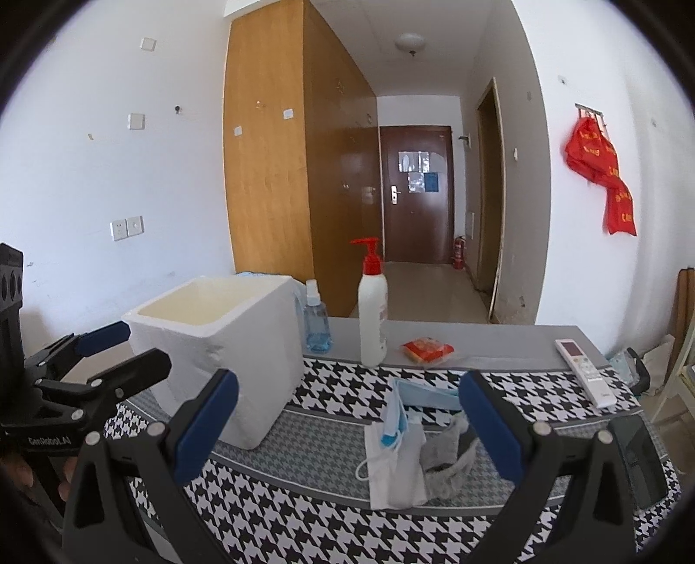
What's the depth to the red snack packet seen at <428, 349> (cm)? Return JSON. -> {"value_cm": 40.9}
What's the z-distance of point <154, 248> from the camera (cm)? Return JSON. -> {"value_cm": 104.4}
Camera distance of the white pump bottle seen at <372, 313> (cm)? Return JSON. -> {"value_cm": 38.2}
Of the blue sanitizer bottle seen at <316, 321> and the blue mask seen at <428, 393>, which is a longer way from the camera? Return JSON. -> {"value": "blue sanitizer bottle"}
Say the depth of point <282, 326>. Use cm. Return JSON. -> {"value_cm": 32.9}
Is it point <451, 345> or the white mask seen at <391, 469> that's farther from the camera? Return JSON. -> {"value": "point <451, 345>"}
